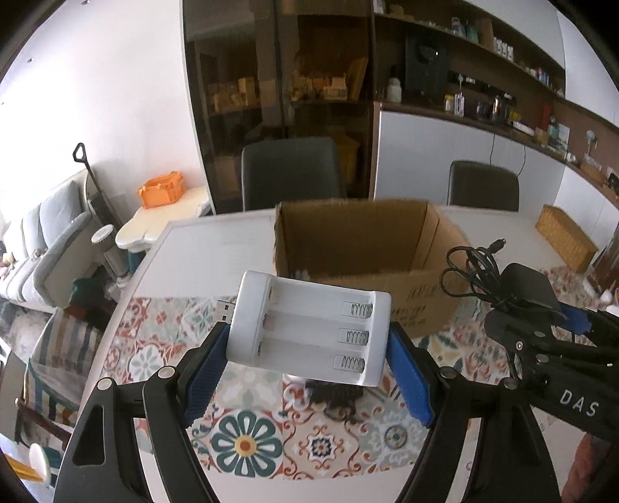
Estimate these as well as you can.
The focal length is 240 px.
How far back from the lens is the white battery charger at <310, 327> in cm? About 11 centimeters
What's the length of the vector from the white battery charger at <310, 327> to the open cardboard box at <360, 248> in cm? About 29 centimeters
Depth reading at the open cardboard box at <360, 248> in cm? About 38 centimeters
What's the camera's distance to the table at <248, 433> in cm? About 23 centimeters
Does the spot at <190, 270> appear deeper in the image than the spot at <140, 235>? No
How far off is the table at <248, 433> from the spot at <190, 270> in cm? About 35 centimeters
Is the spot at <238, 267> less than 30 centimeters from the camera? No
